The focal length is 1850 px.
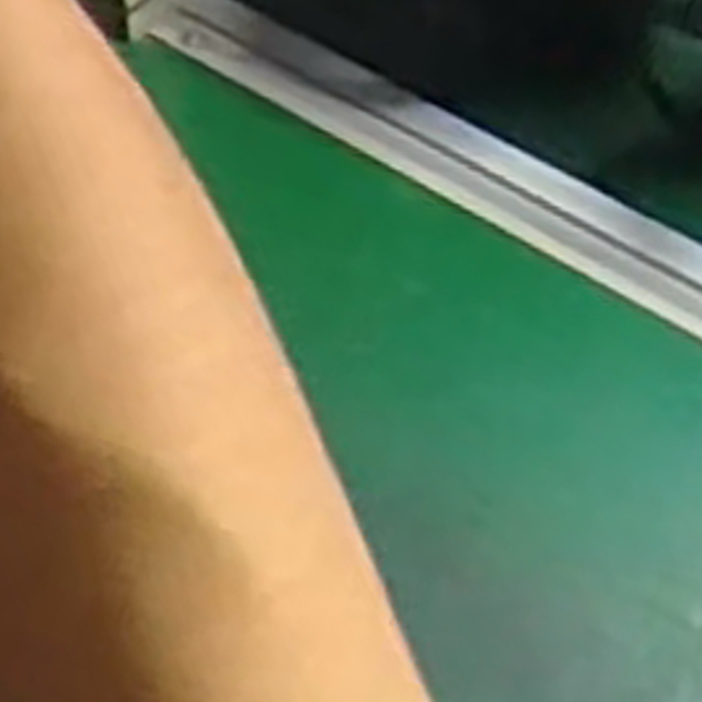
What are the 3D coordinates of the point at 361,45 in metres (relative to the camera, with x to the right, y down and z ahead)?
(0.005, -0.139, 0.839)

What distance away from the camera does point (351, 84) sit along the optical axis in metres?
0.829

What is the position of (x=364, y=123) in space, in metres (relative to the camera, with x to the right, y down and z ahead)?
(0.006, -0.100, 0.813)

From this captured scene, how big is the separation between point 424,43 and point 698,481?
259 mm

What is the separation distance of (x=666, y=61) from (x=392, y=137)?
0.124 m

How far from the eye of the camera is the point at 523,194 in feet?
2.536

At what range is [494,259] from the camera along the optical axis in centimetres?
75.3

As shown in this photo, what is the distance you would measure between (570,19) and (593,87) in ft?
0.104

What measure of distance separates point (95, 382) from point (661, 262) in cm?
52.8

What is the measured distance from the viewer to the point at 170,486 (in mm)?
220

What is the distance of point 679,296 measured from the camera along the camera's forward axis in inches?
28.55

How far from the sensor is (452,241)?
0.760 m

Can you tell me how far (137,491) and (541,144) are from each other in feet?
1.998

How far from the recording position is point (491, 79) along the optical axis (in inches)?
32.15

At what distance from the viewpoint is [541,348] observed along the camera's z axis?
71.8 centimetres

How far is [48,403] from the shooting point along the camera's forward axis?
0.749ft

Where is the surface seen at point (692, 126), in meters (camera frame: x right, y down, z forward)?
(0.147, -0.096, 0.784)
